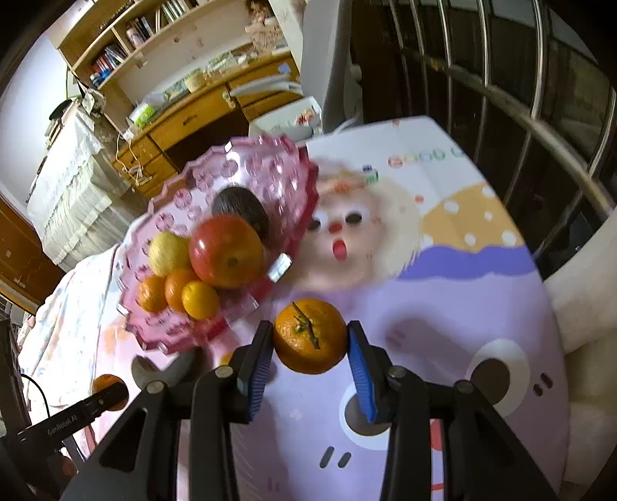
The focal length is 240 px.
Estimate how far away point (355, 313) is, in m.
0.194
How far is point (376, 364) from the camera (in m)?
0.083
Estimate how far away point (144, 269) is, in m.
0.254
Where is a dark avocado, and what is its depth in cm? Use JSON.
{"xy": [236, 200], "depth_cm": 23.2}
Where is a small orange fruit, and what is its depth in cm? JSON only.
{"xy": [309, 329], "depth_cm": 10.3}
